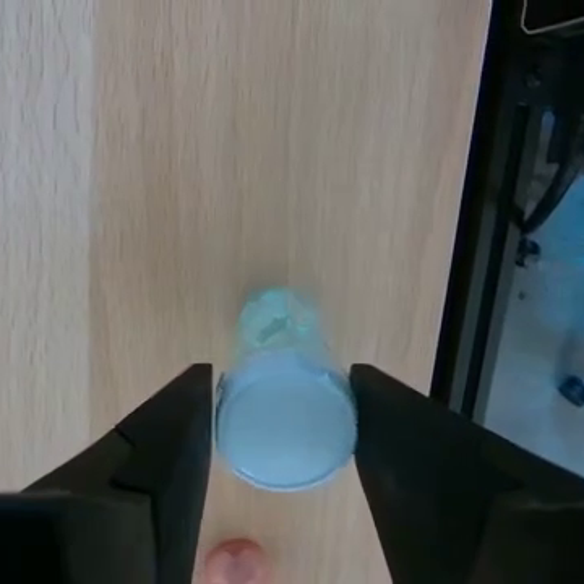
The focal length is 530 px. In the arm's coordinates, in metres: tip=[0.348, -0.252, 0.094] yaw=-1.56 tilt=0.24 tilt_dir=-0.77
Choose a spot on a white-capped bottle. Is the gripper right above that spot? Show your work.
White-capped bottle: at (283, 425)
Where the gripper would land: (281, 388)
Offset right in the picture ~ -0.003 m
Offset up in the picture ~ -0.002 m
Picture right, in the arm's axes = (cos(yaw), sin(yaw)) = (cos(-1.56), sin(-1.56)) = (0.011, -1.000)
Picture up, in the arm's axes = (-sin(yaw), cos(yaw)) = (1.000, 0.011)
Move = offset right * picture right + offset up * picture up = -0.003 * (0.011, -1.000) + (-0.002) * (1.000, 0.011) = (-0.002, 0.003) m
Target = tip + move = (0.348, -0.252) + (-0.002, 0.003) = (0.346, -0.249) m
Distance to move = sqrt((-0.002)**2 + 0.003**2) = 0.004 m
Lined up (within 0.02 m)? 0.004 < 0.02, so yes
